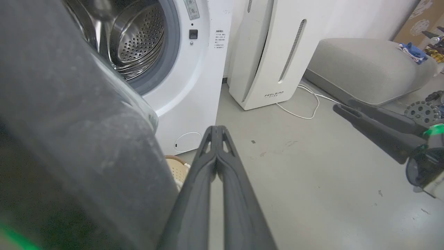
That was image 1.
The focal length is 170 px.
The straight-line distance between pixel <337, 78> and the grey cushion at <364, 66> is 7 in.
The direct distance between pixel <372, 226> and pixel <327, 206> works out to 7 in.
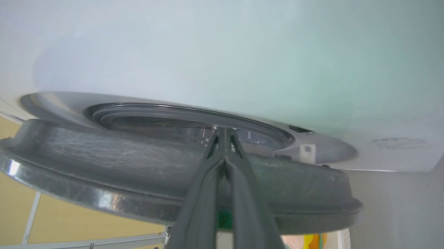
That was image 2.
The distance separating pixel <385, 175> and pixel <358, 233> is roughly 7 in.
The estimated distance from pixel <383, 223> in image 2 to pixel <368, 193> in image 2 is 3 in.
